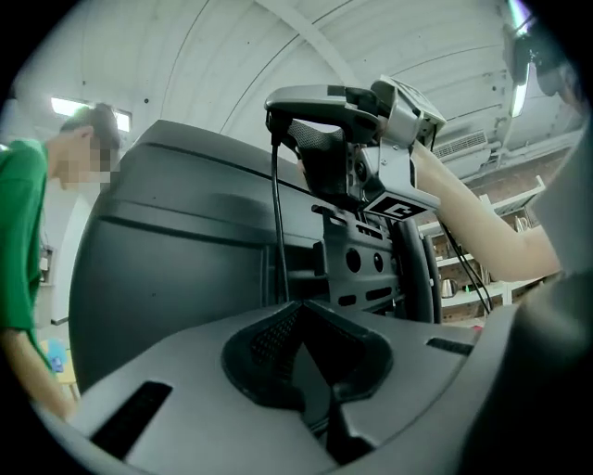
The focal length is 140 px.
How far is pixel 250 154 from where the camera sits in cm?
26.3

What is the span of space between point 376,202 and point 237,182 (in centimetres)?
20.4

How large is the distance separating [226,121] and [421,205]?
5.965 ft

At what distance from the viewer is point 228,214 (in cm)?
18.3

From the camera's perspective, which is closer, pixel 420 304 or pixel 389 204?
pixel 389 204

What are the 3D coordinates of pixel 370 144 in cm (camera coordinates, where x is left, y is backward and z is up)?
(-7.1, -11.7, 9.0)

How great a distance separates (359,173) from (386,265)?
0.561ft

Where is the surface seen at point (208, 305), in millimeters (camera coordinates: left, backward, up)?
(102, -133, -81)

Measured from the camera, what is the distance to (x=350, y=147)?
0.420 ft

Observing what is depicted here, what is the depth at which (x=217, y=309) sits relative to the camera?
0.136 metres

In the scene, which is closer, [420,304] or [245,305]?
[245,305]

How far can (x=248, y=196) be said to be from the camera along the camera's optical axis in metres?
0.213

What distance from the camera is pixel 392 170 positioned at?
0.280ft

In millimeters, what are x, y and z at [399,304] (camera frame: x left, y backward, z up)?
(-189, -213, -131)

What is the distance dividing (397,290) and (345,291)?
0.148 metres

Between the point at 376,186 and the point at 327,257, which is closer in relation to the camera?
the point at 376,186

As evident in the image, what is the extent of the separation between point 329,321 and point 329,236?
9.0 cm

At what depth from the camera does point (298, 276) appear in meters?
0.205

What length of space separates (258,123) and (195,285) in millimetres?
1704

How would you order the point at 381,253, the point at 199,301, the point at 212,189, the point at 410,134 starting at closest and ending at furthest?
the point at 410,134
the point at 199,301
the point at 212,189
the point at 381,253

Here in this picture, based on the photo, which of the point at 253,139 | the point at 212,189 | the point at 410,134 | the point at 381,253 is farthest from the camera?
the point at 253,139

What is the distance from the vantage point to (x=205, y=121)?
109.0cm

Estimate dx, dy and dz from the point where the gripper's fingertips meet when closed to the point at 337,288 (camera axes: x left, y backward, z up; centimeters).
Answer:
(-3.0, -2.0, 0.1)

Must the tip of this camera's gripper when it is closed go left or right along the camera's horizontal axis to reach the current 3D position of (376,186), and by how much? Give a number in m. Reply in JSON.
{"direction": "right", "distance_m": 0.049}

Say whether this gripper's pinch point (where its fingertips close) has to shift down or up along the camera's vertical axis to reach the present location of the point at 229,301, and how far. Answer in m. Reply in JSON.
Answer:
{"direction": "down", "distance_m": 0.025}

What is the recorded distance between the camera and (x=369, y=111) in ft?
0.289

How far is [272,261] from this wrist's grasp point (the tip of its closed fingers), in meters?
0.097
